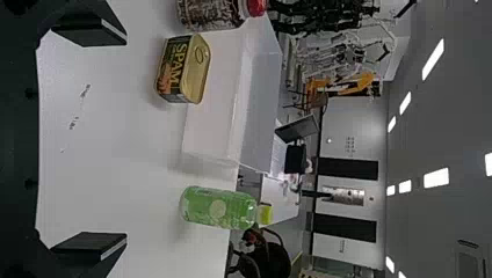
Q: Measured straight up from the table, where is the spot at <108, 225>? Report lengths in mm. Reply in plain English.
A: It's 0 mm up.
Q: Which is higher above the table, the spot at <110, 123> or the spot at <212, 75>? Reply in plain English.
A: The spot at <212, 75> is higher.
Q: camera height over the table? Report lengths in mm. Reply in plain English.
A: It's 253 mm up.
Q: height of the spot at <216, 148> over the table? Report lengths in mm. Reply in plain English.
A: Its height is 64 mm.
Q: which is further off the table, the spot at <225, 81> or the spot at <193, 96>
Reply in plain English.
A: It's the spot at <225, 81>.
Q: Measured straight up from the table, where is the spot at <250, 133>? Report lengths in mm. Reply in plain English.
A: It's 24 mm up.
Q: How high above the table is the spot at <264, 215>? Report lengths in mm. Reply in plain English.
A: Its height is 141 mm.
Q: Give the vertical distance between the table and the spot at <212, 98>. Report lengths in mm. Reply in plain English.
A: It's 48 mm up.
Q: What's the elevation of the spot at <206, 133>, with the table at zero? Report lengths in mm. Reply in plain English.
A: Its height is 43 mm.
